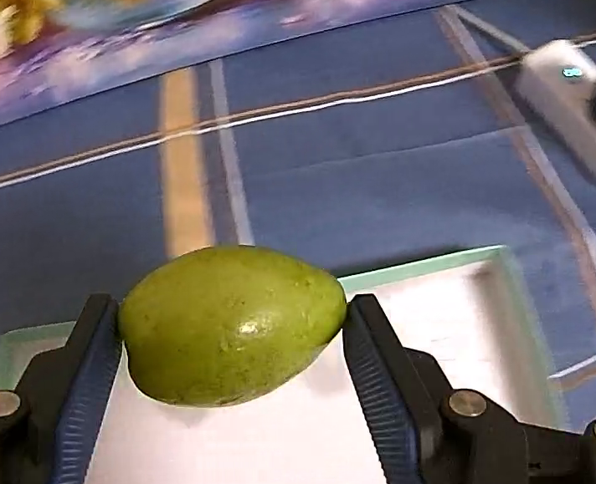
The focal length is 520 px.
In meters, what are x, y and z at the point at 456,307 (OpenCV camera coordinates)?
(0.088, 0.037, 0.273)

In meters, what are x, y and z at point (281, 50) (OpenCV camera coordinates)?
(-0.011, -0.149, 0.383)

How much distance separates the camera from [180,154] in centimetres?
34.0

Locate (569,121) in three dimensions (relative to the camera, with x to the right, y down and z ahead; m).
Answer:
(0.183, -0.073, 0.301)

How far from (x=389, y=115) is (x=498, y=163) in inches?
3.20

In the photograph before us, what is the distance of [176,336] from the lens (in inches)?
3.92

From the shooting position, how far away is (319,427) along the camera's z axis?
0.829ft

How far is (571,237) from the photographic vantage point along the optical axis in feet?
0.908

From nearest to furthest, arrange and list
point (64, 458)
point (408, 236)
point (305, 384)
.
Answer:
point (64, 458) < point (305, 384) < point (408, 236)

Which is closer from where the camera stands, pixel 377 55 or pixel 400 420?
pixel 400 420

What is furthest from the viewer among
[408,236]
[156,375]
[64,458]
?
[408,236]

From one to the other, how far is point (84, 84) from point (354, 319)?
0.356 m

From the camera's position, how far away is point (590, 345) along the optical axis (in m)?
0.252

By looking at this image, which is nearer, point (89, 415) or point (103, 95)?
point (89, 415)

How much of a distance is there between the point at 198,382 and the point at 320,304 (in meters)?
0.030

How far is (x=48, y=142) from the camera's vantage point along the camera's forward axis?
0.367 meters

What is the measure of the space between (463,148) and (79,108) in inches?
11.73

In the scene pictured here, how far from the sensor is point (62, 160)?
35.4 centimetres

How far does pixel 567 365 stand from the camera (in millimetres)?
250

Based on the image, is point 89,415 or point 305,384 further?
point 305,384

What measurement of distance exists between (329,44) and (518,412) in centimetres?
29.4

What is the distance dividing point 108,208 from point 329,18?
224 millimetres

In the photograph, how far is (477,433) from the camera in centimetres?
7.3
